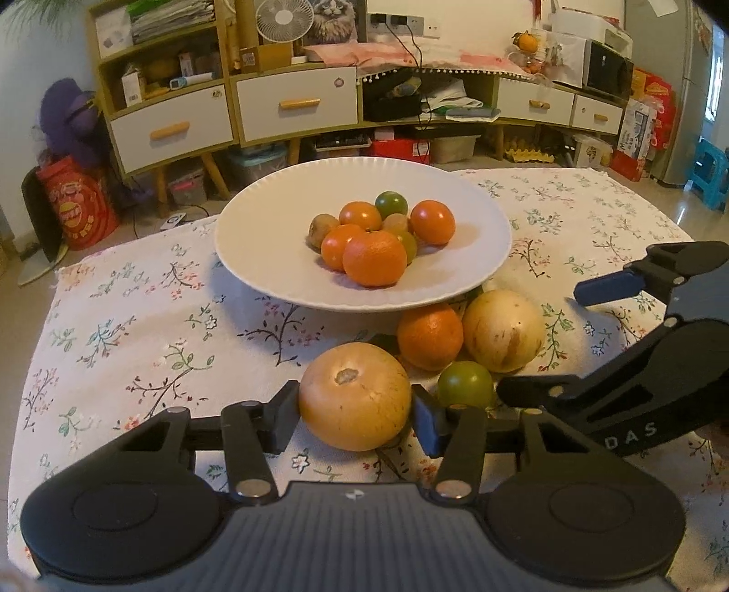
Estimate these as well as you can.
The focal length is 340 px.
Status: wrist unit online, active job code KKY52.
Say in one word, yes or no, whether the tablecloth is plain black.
No

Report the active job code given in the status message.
KKY52

the depth at the large tan-orange fruit at (356, 396)? (in centimetres) Return JSON.
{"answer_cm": 12.8}

If I'm looking through this camera, how far away is the white plate at (255, 255)? (in centimetres) Return JSON.
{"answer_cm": 21.4}

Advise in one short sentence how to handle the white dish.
Keep it level when lifting so the contents don't roll out.

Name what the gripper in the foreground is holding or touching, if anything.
A round tan-orange fruit

